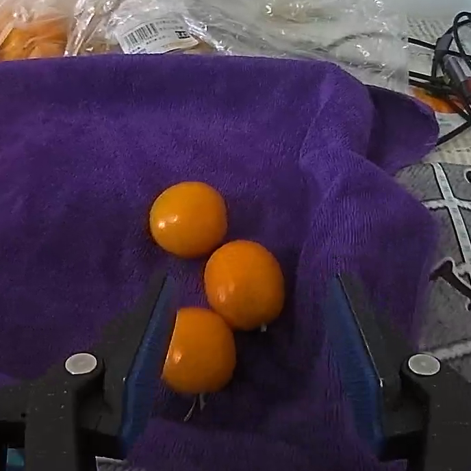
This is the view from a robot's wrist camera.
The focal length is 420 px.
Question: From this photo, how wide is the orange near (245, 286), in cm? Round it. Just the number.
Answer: 3

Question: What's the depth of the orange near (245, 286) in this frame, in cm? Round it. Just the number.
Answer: 15

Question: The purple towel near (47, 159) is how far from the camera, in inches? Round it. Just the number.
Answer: 9

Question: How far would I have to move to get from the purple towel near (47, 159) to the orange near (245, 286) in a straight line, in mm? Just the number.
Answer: 158

